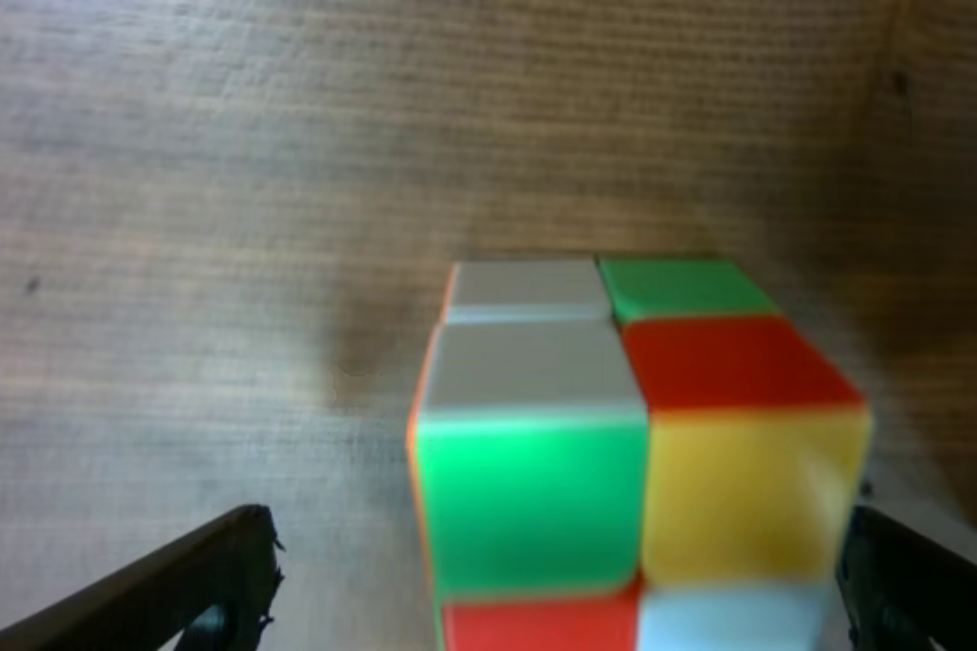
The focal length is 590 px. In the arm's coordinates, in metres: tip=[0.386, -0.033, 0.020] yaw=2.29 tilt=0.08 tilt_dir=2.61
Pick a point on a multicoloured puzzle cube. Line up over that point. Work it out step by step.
Multicoloured puzzle cube: at (637, 433)
Going straight down, the gripper lands at: (545, 440)
Error right in the picture ≈ 0.007 m
Error up in the picture ≈ 0.037 m
Picture right, in the arm's axes = (cos(yaw), sin(yaw)) = (cos(2.29), sin(2.29)) = (-0.659, 0.752)
Picture up, in the arm's axes = (-sin(yaw), cos(yaw)) = (-0.752, -0.659)
Move = error right * picture right + error up * picture up = 0.007 * (-0.659, 0.752) + 0.037 * (-0.752, -0.659) = (-0.032, -0.019) m
New position = tip + move = (0.386, -0.033) + (-0.032, -0.019) = (0.354, -0.052) m
Length of the move = sqrt((-0.032)^2 + (-0.019)^2) = 0.037 m
Lined up before the move (within 0.02 m)? 0.037 >= 0.02, so no
